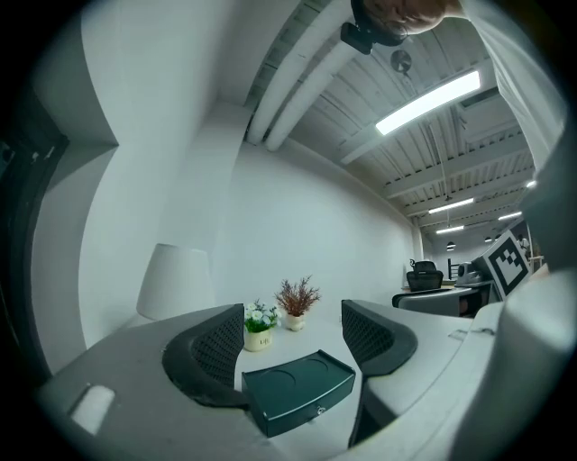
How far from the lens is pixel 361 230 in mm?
2026

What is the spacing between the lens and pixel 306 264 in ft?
4.658

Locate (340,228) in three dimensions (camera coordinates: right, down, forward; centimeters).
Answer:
(66.0, -3.7, 177.8)

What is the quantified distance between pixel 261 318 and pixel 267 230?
2.953 ft

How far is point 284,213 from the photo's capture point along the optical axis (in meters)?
1.387

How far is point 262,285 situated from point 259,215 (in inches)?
25.34

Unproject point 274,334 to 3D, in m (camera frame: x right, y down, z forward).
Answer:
(-0.080, 0.485, 0.540)

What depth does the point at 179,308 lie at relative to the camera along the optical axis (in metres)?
0.212

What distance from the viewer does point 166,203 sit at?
672 mm

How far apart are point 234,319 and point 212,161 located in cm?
115.9

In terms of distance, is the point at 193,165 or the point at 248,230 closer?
the point at 193,165

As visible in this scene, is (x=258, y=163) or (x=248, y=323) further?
(x=258, y=163)

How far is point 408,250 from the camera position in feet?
10.559

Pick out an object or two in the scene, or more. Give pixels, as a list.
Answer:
- box (299, 384)

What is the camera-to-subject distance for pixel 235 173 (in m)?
1.186

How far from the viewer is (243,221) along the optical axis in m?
1.157

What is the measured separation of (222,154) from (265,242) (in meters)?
0.847

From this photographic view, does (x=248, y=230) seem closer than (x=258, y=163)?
Yes
